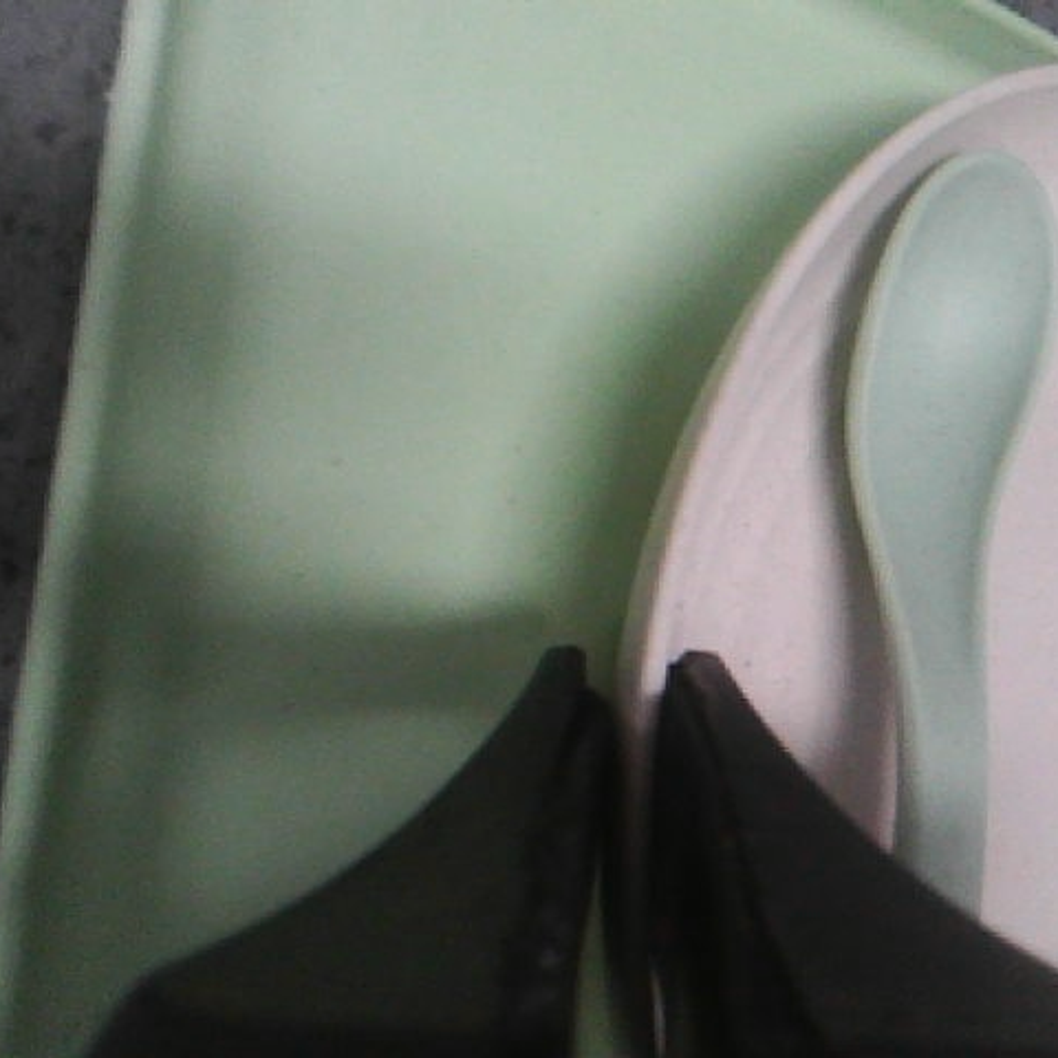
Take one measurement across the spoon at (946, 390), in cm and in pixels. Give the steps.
Real size ≈ 9.3 cm
Edges: (899, 760), (977, 152)
Apparent size = √((977 − 899)² + (760 − 152)²) = 613 px
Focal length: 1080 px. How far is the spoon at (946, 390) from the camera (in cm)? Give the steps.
Distance from the camera = focal length × real size ÷ apparent size = 1080 × 9.3 ÷ 613 = 16.4 cm
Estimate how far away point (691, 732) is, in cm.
10.2
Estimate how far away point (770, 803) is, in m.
0.088
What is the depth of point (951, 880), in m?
0.161
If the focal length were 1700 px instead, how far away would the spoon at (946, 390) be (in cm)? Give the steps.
Distance from the camera = focal length × real size ÷ apparent size = 1700 × 9.3 ÷ 613 = 25.8 cm
